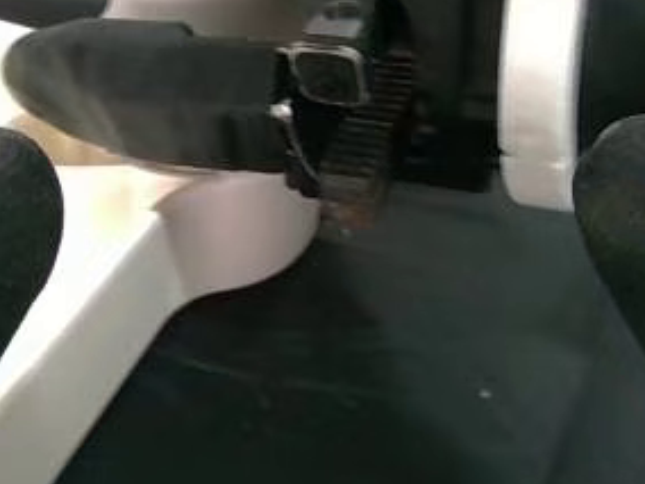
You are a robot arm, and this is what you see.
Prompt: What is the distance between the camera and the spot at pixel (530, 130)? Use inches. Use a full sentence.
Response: The camera sees the spot at pixel (530, 130) at a depth of 5 in.

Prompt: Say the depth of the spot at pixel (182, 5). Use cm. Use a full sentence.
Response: The z-distance from the camera to the spot at pixel (182, 5) is 16 cm.

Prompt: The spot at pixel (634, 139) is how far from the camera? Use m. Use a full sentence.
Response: The spot at pixel (634, 139) has a depth from the camera of 0.10 m.

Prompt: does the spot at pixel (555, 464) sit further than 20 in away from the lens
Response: no

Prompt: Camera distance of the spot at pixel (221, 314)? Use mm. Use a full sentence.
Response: Seen from the camera, the spot at pixel (221, 314) lies at a depth of 220 mm.

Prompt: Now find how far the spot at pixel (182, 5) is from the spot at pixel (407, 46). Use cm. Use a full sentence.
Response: distance from the spot at pixel (407, 46) to the spot at pixel (182, 5) is roughly 4 cm

